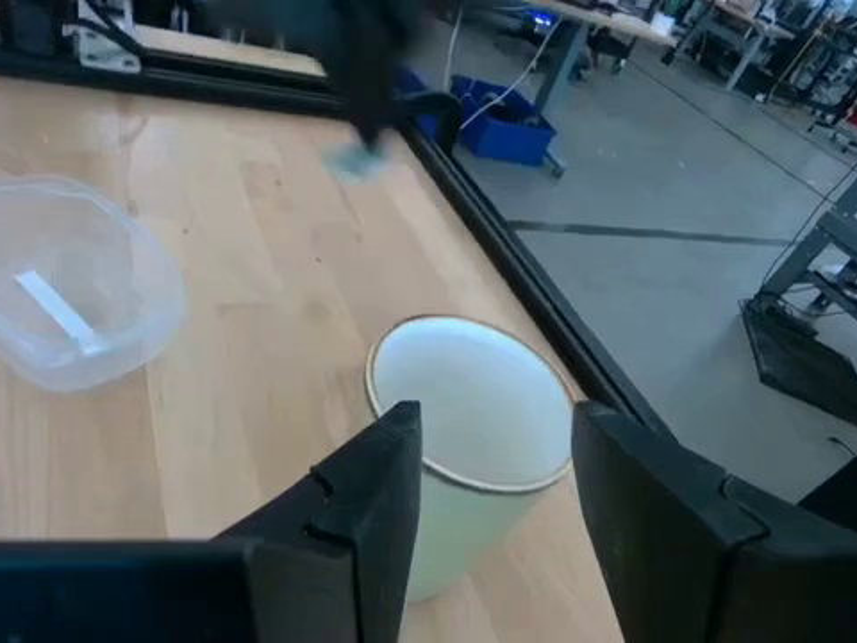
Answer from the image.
Looking at this image, if the gripper moves 100 millimetres forward, will the fingertips stop short of the white strip?
[A] Yes
[B] No
A
Which direction, right or left, would a robot push the mug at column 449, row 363 to get it to the white strip?
[A] left
[B] right
A
After a forward step of 80 millimetres, would the gripper's fingertips sit beyond the mug?
[A] No
[B] Yes
A
